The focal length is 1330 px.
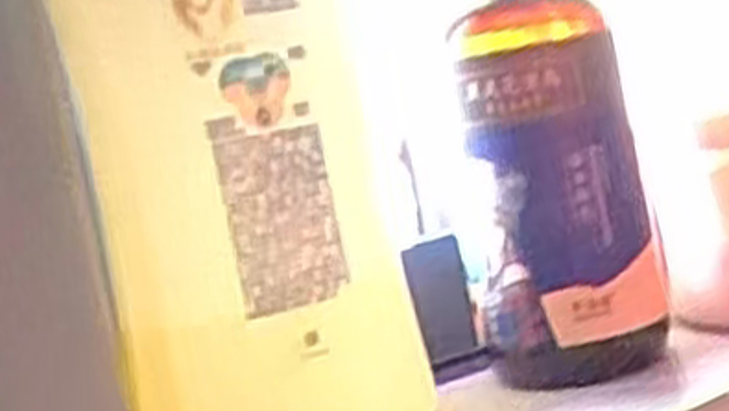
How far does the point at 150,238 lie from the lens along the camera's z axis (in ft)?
1.931

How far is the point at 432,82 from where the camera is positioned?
0.530 m

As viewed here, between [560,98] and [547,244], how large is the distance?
2.03 inches

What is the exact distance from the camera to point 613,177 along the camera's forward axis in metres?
0.471

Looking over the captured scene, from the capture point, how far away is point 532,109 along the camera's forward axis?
0.455 metres

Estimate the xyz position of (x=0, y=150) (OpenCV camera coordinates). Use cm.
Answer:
(-12.5, -1.9, 47.0)

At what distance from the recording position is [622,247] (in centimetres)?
47.7

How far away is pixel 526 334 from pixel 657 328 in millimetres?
49

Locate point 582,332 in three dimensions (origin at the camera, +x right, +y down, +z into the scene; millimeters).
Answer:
(77, 45, 463)

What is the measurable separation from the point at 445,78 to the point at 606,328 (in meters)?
0.125

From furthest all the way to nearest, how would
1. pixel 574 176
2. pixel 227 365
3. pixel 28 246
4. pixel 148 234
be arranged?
pixel 148 234 → pixel 28 246 → pixel 574 176 → pixel 227 365

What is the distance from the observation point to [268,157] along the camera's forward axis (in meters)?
0.417

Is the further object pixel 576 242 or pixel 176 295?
pixel 176 295

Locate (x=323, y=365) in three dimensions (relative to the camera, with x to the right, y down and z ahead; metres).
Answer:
(-0.013, 0.051, 0.426)

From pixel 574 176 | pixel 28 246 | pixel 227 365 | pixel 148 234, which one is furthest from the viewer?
pixel 148 234

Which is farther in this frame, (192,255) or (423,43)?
(192,255)

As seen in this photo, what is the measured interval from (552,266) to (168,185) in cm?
16.4

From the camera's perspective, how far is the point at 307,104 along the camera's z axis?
0.447 metres

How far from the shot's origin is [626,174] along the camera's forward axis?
0.470 meters

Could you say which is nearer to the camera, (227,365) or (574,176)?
(227,365)

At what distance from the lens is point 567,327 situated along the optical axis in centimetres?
46.1

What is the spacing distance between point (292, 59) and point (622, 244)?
0.141m
